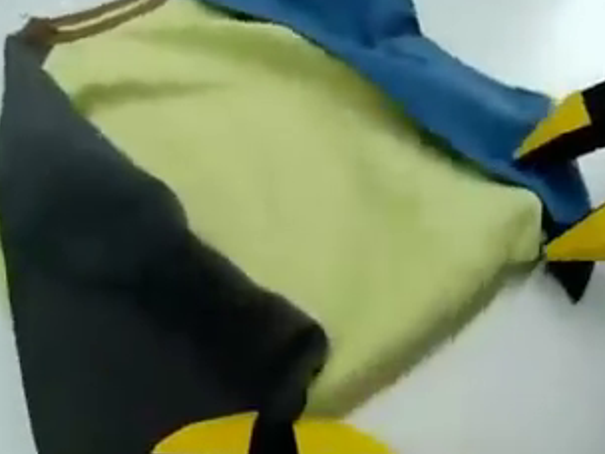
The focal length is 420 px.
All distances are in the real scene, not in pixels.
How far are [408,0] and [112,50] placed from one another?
0.23m

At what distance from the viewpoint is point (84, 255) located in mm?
147

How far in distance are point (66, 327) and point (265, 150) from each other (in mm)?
124

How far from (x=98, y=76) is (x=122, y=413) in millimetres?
198

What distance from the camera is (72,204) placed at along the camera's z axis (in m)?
0.15

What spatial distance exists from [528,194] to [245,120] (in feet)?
0.49

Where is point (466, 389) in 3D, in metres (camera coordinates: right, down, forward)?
(0.063, 0.060, 0.143)

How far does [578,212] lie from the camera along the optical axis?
18.3cm

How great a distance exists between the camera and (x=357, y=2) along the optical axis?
28.6 cm

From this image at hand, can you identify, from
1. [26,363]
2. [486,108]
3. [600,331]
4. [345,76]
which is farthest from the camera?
[345,76]

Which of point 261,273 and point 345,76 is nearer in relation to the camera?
point 261,273

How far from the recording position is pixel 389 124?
8.66 inches

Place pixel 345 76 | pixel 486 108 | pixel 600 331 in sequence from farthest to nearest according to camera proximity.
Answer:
pixel 345 76, pixel 486 108, pixel 600 331

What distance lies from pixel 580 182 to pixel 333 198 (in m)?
0.14

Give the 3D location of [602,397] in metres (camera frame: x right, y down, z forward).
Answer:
(0.133, 0.073, 0.140)

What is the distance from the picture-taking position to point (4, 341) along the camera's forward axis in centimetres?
13.4

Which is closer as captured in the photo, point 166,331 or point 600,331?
point 166,331

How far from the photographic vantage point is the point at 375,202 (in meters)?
0.19

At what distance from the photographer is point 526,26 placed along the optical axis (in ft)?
1.26

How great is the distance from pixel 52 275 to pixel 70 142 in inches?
2.31

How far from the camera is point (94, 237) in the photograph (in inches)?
5.84

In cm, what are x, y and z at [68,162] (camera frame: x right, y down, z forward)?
(-9.8, -2.8, 15.7)

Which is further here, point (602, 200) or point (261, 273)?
point (602, 200)
